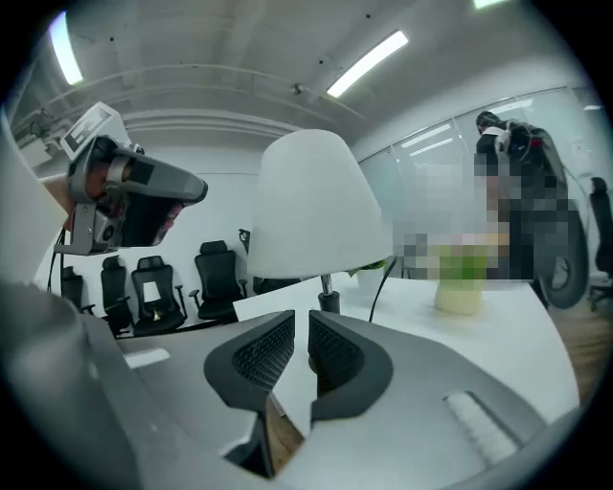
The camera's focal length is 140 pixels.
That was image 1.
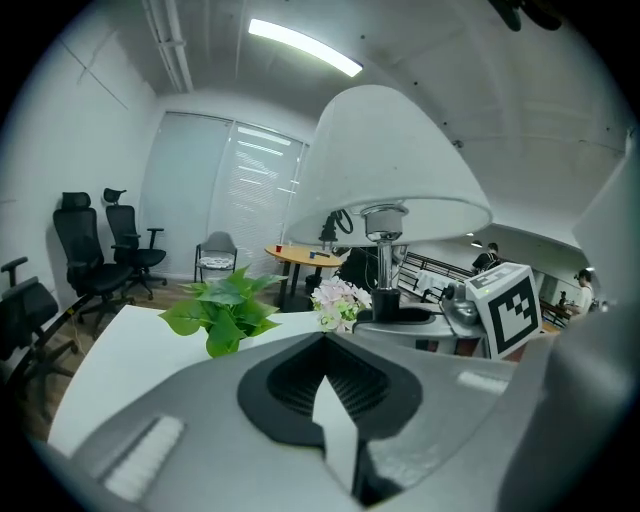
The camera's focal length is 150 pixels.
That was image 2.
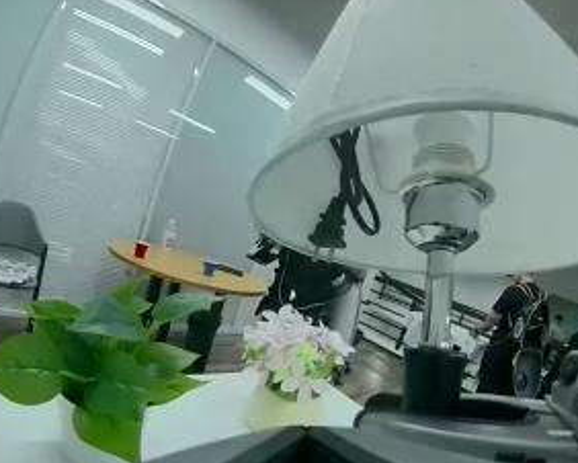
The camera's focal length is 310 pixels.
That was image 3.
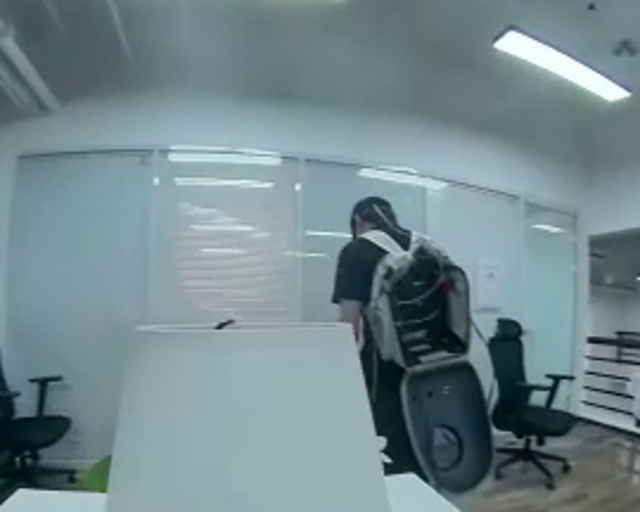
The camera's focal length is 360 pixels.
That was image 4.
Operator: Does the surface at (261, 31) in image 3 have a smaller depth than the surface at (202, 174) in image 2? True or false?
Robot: false
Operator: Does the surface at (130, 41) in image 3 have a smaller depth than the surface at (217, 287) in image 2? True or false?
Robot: false
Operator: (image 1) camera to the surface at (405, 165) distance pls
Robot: 183 cm
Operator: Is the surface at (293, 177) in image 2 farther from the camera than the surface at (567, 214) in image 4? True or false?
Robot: false
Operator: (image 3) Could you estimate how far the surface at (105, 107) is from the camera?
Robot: 183 cm
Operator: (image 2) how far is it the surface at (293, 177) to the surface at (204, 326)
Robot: 228 cm
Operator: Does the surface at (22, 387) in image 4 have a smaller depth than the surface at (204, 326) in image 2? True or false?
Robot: false
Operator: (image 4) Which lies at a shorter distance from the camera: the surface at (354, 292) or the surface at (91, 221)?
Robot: the surface at (354, 292)
